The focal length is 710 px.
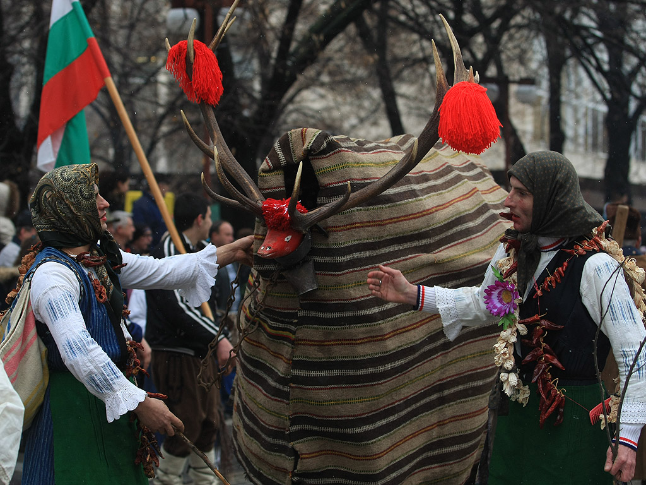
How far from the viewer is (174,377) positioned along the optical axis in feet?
16.4

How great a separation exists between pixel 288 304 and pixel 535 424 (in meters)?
1.30

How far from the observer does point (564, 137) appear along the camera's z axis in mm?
11695

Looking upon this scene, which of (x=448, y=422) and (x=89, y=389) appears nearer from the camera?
(x=89, y=389)

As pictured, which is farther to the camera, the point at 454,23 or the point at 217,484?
the point at 454,23

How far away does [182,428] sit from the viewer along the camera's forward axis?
10.1ft

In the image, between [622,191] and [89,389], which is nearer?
[89,389]

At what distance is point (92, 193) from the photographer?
3.16m

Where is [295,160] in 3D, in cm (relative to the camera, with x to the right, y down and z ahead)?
(-13, -40, 345)

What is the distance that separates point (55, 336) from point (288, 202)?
1.20 m

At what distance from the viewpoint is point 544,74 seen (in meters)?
12.5

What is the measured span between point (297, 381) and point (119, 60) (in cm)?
968

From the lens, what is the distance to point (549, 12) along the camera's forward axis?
1005 centimetres

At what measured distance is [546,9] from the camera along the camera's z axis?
33.0 feet

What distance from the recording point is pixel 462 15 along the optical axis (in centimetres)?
1021

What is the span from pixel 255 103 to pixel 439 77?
24.1 feet

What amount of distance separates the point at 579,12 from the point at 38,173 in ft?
29.2

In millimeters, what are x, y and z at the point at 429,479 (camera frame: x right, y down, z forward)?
(575, 1277, 3816)

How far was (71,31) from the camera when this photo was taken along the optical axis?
17.8ft

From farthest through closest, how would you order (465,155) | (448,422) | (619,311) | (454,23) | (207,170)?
(454,23) > (207,170) > (465,155) > (448,422) > (619,311)

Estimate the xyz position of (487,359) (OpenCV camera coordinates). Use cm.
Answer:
(93, 66, 399)

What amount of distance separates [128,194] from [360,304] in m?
7.70

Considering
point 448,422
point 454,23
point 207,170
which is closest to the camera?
point 448,422
